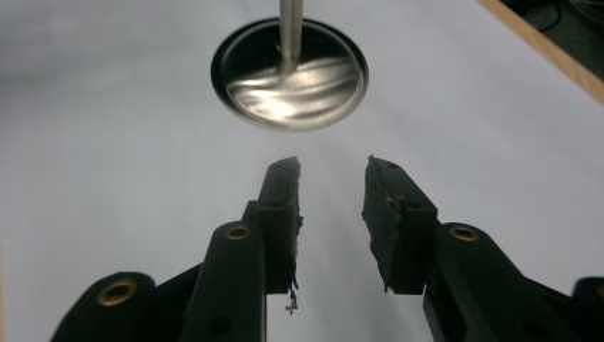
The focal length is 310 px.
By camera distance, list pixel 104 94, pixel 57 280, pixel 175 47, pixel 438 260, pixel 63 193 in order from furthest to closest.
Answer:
pixel 175 47 → pixel 104 94 → pixel 63 193 → pixel 57 280 → pixel 438 260

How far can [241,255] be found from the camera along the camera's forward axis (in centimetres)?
6.5

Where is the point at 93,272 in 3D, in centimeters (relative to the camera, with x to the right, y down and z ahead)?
(-13.4, 6.6, 19.9)

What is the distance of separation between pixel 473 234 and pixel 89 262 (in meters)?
0.23

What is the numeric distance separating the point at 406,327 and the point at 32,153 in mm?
299

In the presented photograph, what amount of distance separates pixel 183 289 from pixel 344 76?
256mm

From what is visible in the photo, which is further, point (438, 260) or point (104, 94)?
point (104, 94)

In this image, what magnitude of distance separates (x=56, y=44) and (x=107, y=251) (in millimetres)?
220

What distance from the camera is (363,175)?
0.798 ft

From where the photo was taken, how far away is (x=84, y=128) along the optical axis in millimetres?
250

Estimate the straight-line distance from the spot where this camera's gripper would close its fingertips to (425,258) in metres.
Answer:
0.04

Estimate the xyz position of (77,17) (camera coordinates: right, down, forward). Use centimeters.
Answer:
(-22.7, -15.5, 31.1)

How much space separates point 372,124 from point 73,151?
24.2 cm

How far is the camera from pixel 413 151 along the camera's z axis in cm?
25.7

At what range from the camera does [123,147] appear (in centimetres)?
24.4

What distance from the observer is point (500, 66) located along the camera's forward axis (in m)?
0.31

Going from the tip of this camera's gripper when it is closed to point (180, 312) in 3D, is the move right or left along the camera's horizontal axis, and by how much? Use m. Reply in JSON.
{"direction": "left", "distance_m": 0.034}

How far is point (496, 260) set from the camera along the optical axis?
6.3 cm

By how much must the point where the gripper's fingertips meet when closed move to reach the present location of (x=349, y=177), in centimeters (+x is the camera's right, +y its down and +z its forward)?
(2.9, -0.1, 13.0)

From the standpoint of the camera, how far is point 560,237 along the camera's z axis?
0.23m

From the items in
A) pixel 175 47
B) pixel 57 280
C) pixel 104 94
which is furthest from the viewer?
pixel 175 47

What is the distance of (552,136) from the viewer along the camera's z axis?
273mm

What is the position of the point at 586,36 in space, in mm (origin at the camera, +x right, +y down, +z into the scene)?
(1259, -593, 1365)

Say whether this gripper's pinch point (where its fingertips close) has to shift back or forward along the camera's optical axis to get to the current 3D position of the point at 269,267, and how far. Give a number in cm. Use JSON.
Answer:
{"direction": "back", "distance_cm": 3.3}

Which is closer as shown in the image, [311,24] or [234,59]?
[234,59]

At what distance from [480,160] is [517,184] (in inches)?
1.30

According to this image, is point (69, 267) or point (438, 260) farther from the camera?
point (69, 267)
